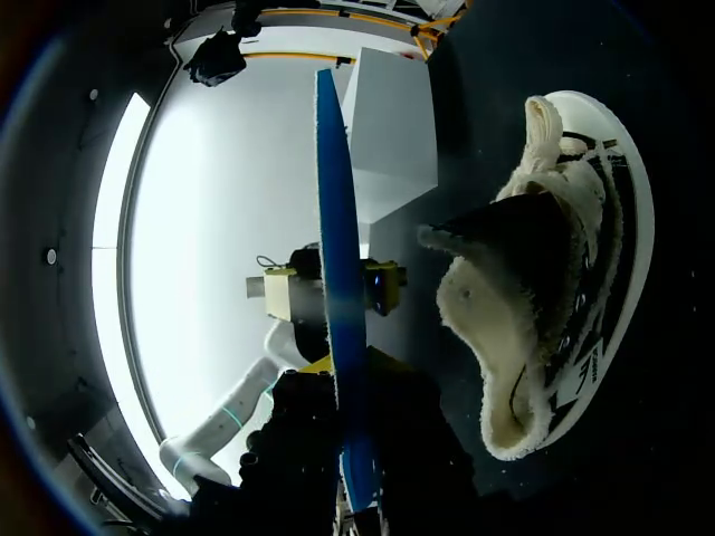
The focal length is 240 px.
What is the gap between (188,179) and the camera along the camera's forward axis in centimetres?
131.4

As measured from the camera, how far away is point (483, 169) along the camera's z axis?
0.754ft

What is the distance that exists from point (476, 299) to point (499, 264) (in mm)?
76

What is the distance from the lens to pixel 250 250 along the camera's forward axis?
1430 mm

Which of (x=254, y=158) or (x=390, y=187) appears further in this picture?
(x=254, y=158)

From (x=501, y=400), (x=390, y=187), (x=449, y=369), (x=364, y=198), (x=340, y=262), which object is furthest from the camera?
(x=364, y=198)

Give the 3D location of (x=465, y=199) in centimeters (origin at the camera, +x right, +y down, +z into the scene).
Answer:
(13.3, -8.3, 26.7)

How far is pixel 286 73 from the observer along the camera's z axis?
134.0 cm

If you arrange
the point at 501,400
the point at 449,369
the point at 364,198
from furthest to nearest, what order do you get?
the point at 364,198 > the point at 449,369 > the point at 501,400

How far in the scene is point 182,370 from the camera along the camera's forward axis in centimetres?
132.5

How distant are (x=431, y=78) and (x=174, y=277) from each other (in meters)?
1.853

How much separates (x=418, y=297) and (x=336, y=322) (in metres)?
0.324

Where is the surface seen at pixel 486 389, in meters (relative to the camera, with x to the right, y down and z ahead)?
(0.093, 0.091, 0.137)

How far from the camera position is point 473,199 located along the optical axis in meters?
0.251

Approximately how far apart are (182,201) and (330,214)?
6.030 ft

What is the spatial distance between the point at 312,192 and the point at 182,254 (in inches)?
41.05

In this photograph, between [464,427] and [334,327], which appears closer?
[334,327]

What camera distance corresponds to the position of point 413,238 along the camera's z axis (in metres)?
0.412

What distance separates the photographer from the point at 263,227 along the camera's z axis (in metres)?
1.433

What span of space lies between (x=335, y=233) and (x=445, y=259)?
0.266m

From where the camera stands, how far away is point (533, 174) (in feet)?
0.269

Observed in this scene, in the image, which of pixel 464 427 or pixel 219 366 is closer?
pixel 464 427

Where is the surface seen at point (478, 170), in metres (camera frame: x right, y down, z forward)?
(0.142, -0.113, 0.238)
